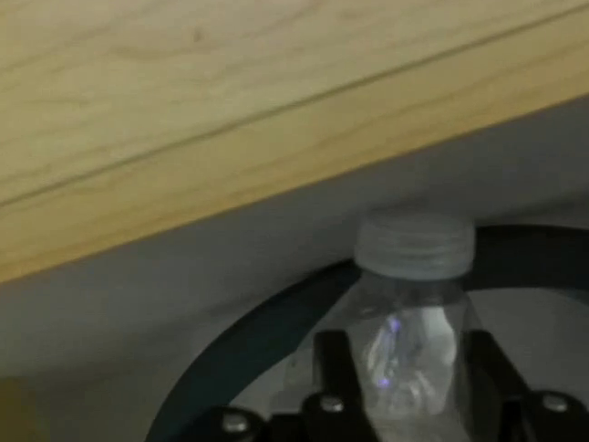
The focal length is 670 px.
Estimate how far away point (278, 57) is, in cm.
13.3
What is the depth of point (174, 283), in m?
0.187
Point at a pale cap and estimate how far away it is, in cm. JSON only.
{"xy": [416, 245], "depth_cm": 16.6}
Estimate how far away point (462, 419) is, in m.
0.156
